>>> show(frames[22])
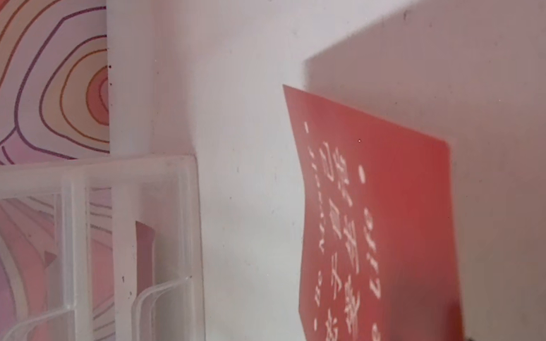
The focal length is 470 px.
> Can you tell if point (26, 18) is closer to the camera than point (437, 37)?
No
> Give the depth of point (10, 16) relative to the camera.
~31.2 in
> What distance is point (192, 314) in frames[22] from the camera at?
~14.7 in
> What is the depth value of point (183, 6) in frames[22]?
~14.9 in
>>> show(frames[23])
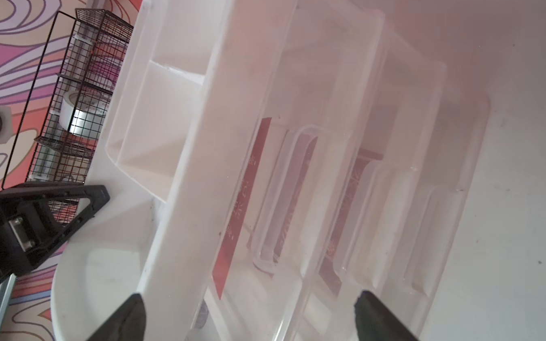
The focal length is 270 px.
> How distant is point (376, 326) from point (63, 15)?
~29.0 in
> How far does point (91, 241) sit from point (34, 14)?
~21.0 in
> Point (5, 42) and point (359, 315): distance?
~29.0 in
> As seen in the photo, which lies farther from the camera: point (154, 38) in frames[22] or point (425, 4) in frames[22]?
Point (154, 38) in frames[22]
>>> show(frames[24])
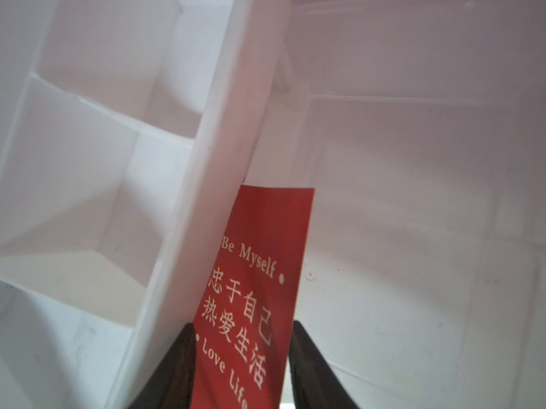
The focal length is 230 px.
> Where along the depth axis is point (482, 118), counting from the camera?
~9.9 in
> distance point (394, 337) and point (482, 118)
~8.6 in
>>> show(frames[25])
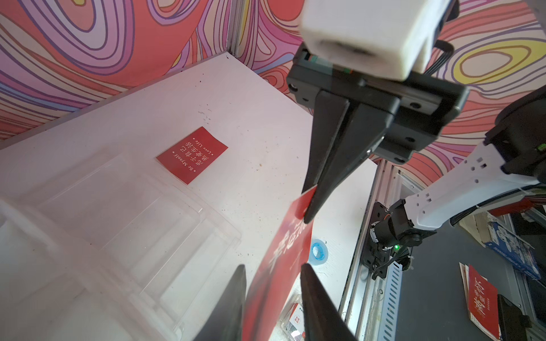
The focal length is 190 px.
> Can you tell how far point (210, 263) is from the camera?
~14.6 in
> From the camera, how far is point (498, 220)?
~28.6 in
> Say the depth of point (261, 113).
~25.1 in
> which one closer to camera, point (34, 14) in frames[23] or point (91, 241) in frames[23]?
Point (91, 241) in frames[23]
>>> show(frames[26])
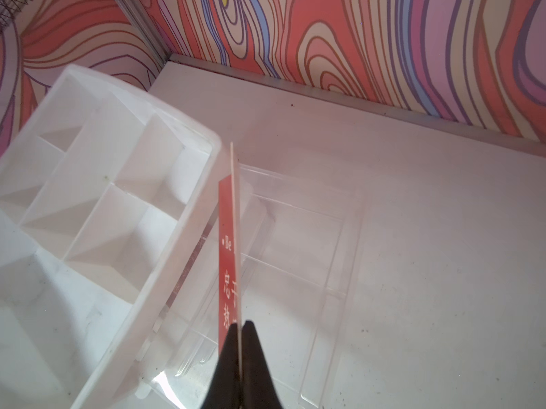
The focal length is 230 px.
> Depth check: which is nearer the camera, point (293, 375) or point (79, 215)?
Point (79, 215)
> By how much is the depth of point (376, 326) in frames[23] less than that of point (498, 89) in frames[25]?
15.0 in
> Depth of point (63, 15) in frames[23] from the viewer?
~20.7 in
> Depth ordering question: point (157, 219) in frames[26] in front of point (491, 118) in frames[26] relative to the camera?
Yes
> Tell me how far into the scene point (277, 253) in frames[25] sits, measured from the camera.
~4.1 in
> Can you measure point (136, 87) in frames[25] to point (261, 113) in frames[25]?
~14.4 in
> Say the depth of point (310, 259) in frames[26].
~14.1 in
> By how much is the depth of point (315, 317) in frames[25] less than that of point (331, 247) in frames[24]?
8.1 in
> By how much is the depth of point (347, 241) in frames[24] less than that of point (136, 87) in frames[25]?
10.8 in
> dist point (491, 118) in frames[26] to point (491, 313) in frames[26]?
~10.2 in
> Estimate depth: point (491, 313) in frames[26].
~12.1 in
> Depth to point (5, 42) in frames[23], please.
~19.1 in
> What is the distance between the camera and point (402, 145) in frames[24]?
~10.5 in
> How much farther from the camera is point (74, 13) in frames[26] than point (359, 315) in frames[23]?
12.9 in
